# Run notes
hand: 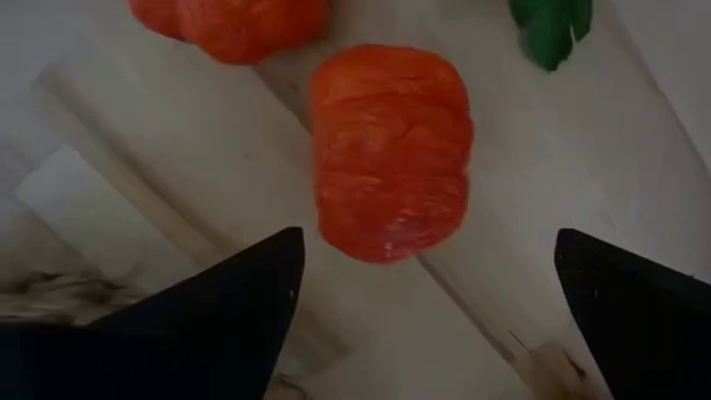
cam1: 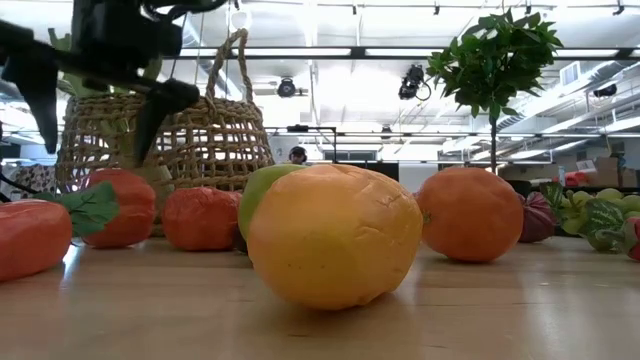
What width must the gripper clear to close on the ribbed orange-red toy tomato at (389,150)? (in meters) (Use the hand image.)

0.050 m

